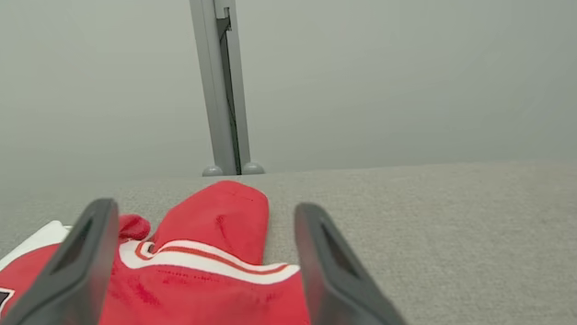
### Is it the case that the jersey at (195, 323) is closer to the camera than the surface at (389, 210)? Return JSON.
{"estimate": true}

### Not the pixel distance, the real one: how far is the surface at (355, 12) from the jersey at (195, 323) (cm)? Return JSON.
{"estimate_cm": 58.6}

### Compute the norm of the vector from the surface at (445, 321) to the surface at (290, 51). Report lengths in cm. Return JSON.
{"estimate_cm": 50.4}

